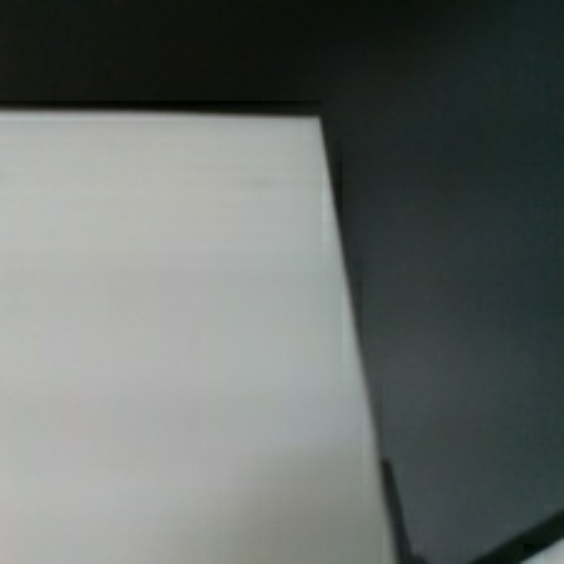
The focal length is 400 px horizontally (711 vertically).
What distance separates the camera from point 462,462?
14.2 centimetres

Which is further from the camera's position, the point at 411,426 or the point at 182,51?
the point at 411,426

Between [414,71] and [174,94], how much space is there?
0.069 m

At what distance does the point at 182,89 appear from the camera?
0.112m

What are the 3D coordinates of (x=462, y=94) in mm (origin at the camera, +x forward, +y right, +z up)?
(120, 53, 31)

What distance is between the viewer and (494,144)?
4.83 inches

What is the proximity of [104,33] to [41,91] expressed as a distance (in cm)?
2.0

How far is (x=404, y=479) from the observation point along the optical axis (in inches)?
5.57

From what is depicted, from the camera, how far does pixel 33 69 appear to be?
0.109 meters

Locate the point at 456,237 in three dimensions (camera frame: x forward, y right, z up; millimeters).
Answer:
(127, 54, 7)

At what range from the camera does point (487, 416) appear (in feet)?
0.456

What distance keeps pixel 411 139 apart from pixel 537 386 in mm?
69

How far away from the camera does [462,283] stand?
5.09 inches

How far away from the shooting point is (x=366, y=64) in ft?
0.378

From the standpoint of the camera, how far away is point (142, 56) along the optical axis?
4.32 inches

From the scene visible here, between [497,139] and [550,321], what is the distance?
42 mm

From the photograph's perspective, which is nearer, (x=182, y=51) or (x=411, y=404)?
(x=182, y=51)

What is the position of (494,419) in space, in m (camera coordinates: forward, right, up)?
(0.140, 0.073, -0.028)

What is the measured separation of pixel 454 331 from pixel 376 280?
0.029 m
